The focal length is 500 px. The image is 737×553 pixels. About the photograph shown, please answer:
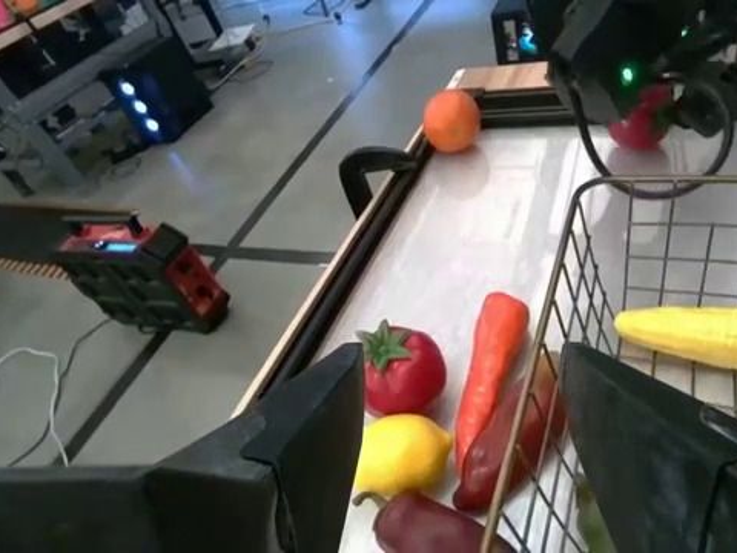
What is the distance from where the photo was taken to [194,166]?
115.45 inches

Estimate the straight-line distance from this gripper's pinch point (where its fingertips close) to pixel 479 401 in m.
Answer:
0.249

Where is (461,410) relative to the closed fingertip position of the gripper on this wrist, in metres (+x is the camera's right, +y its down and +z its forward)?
(0.045, 0.075, 0.237)

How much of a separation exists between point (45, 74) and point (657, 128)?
133.62 inches

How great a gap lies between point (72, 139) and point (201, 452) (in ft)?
12.043

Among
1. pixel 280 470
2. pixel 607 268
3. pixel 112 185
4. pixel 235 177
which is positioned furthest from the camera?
pixel 112 185

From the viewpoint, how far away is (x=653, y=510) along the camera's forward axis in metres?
0.067

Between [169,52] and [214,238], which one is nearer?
[214,238]

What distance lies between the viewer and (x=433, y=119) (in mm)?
591

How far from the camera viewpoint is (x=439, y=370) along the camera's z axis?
0.353 m

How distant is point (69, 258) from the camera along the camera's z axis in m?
1.789

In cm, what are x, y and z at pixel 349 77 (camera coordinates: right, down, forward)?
(-11.5, -127.5, 322.0)

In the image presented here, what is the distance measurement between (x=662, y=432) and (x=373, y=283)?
1.433 feet

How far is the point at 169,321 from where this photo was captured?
187.5 centimetres

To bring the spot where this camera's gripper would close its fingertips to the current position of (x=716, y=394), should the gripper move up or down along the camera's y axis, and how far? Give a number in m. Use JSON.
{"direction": "down", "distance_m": 0.059}

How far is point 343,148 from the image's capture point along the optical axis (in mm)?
2567

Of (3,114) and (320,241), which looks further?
(3,114)

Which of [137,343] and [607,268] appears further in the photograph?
[137,343]

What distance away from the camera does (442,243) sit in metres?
0.511

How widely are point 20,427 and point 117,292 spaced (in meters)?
0.550

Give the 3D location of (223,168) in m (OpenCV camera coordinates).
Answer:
(-0.783, -0.591, 2.805)

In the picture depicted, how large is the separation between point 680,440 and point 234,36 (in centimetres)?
474.3

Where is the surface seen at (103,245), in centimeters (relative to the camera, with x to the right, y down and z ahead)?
(-86.2, -10.3, 171.3)

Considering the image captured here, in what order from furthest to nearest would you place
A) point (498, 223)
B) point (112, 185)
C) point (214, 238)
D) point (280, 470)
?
1. point (112, 185)
2. point (214, 238)
3. point (498, 223)
4. point (280, 470)

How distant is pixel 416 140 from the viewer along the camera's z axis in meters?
0.635

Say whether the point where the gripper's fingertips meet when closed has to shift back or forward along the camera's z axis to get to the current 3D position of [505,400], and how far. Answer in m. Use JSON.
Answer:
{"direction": "forward", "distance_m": 0.224}

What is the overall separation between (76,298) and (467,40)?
102.77 inches
